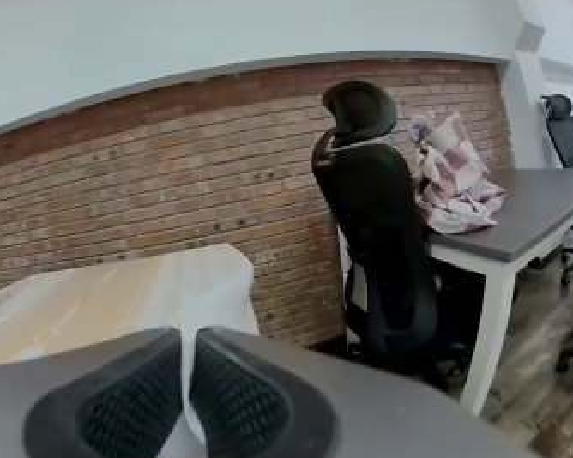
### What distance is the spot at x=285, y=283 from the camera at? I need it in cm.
Around 126.5 centimetres.

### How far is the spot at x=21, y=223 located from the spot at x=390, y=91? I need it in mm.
Around 2002 millimetres.

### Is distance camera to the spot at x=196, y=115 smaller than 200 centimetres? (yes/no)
Yes.

